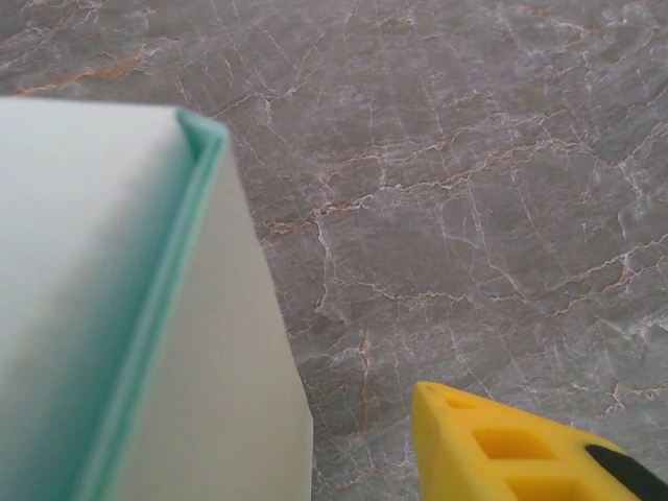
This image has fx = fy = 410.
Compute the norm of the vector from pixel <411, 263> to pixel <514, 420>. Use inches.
Best guess: 4.3 inches.
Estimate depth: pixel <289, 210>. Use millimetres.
About 181 millimetres.
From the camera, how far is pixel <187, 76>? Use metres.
The camera is 0.191 metres from pixel <187, 76>.
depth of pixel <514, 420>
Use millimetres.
Estimated at 72 millimetres.
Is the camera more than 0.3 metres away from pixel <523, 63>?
No
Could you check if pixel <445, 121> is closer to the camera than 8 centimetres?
No
